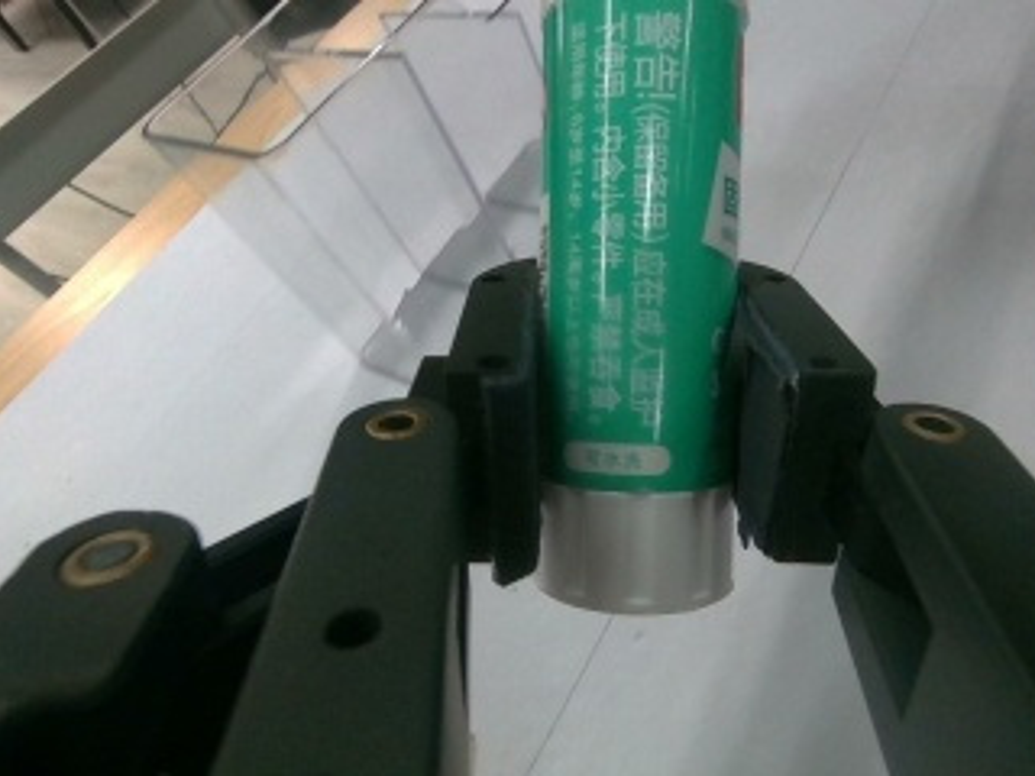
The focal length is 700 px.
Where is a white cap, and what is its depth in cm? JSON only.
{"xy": [632, 544], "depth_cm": 9.4}
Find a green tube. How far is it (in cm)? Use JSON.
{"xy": [642, 56], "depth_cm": 8.3}
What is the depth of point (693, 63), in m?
0.08
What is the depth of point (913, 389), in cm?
18.1
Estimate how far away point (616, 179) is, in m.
0.08
